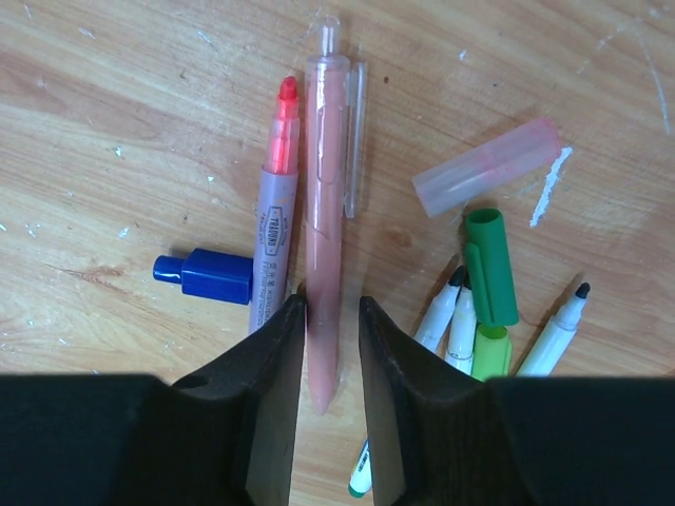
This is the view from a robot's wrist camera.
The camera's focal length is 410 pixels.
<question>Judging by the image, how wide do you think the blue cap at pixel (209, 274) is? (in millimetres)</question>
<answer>16</answer>
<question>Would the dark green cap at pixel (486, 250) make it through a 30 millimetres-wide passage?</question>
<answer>yes</answer>
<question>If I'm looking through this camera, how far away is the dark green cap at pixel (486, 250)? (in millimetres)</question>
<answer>124</answer>
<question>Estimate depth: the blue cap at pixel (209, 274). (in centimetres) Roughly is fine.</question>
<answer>14</answer>
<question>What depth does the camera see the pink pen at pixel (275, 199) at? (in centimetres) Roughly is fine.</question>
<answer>12</answer>
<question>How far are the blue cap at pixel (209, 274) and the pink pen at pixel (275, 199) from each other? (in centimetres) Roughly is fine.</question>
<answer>4</answer>
